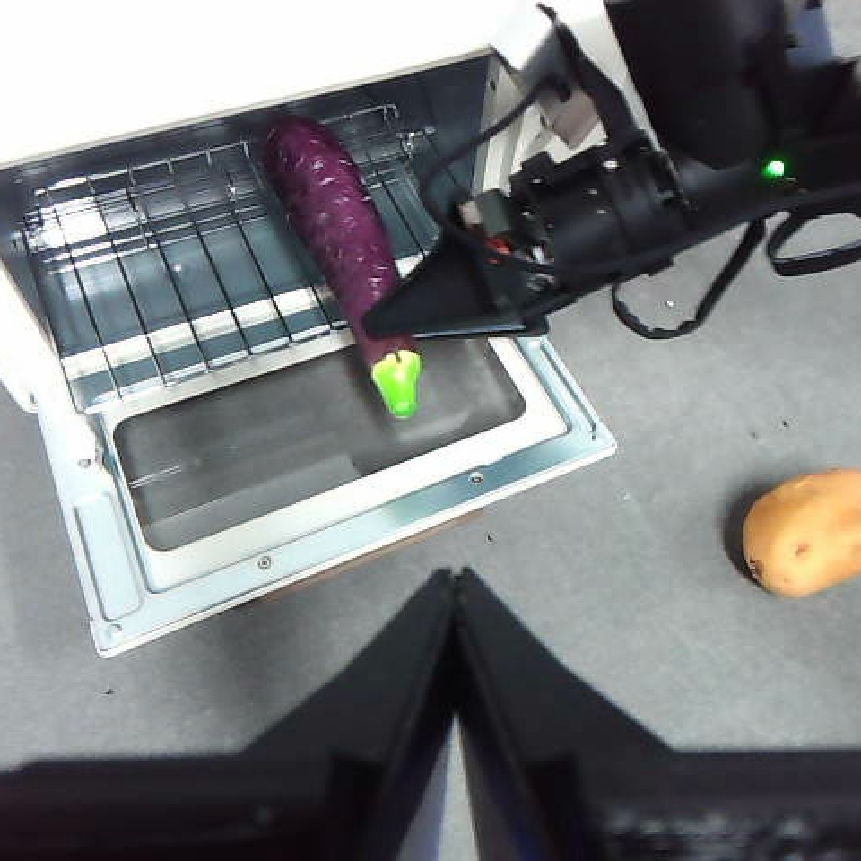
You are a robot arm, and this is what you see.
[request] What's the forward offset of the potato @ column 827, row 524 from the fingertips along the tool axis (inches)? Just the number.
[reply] 11.4
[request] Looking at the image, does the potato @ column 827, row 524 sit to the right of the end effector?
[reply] Yes.
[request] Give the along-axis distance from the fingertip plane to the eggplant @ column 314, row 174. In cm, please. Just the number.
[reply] 39.6
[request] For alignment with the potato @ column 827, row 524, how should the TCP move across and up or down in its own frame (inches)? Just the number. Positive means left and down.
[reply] [-7.9, 5.1]
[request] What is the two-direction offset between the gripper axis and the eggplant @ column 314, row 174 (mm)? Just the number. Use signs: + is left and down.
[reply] [82, -45]
